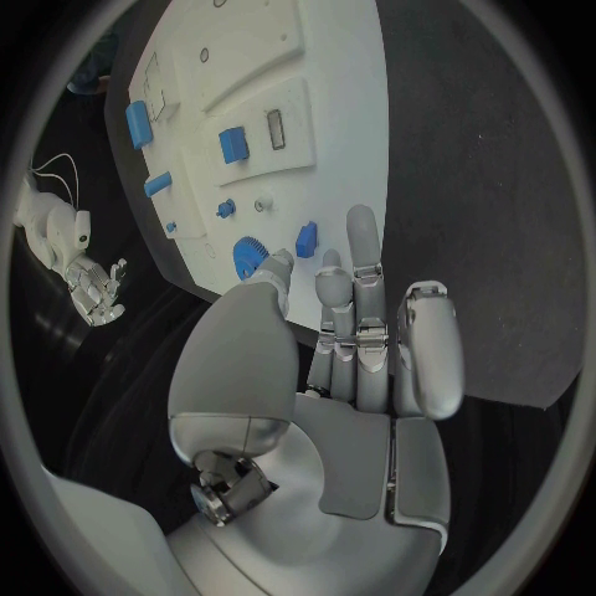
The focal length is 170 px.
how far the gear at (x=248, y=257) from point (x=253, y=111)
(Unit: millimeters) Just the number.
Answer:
127
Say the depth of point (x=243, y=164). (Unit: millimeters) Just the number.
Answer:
137
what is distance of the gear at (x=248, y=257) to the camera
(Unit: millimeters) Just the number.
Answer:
197
